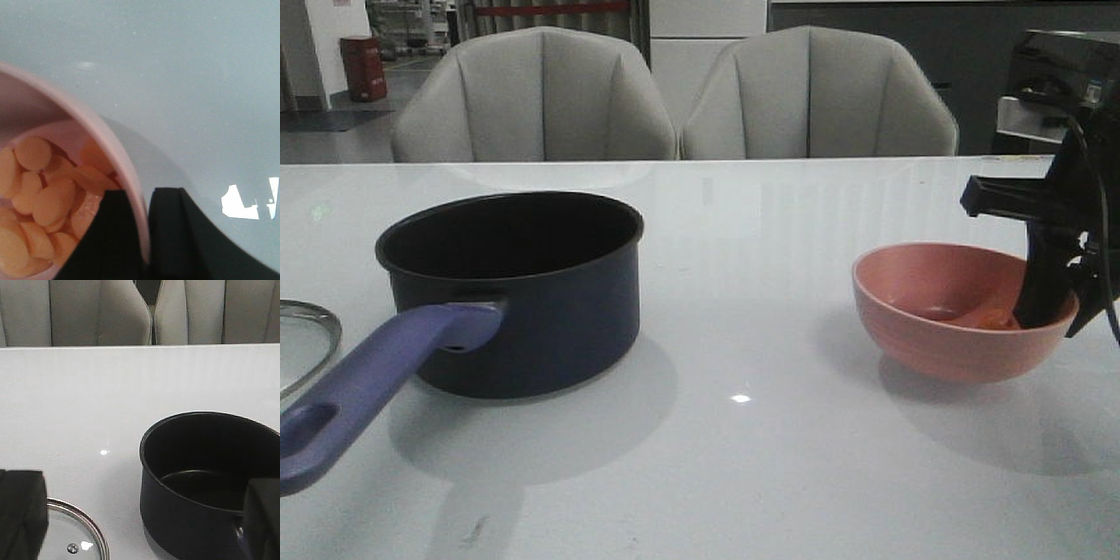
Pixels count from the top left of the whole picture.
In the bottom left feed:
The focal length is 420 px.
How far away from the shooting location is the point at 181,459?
1.697 feet

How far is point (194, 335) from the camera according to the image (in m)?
1.20

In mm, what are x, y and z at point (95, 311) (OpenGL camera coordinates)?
(-117, 287, -1105)

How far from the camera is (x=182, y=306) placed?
1144mm

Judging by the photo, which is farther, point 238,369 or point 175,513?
point 238,369

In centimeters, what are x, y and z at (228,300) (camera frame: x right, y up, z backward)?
(25.9, 34.8, -121.2)

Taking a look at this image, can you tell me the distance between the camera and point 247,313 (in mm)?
1211

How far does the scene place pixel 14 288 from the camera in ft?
3.43

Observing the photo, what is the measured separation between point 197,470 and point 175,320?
683 mm

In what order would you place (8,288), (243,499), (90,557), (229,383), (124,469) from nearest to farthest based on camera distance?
(90,557)
(243,499)
(124,469)
(229,383)
(8,288)

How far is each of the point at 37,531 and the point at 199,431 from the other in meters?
0.41

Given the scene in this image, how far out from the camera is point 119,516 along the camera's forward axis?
46.6 cm

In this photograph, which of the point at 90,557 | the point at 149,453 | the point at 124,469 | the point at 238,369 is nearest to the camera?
the point at 90,557

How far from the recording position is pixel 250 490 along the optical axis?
0.11 m

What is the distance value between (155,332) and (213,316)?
8.66 inches

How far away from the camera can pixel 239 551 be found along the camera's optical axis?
38.6cm

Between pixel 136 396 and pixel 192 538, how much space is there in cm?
35.9

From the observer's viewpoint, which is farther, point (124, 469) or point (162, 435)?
point (124, 469)

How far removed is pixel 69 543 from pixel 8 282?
2.631ft

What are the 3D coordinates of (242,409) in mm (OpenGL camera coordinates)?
(171, 18, -695)

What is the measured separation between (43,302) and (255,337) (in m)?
0.61

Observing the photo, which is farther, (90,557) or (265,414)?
(265,414)

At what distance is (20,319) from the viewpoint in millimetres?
1073
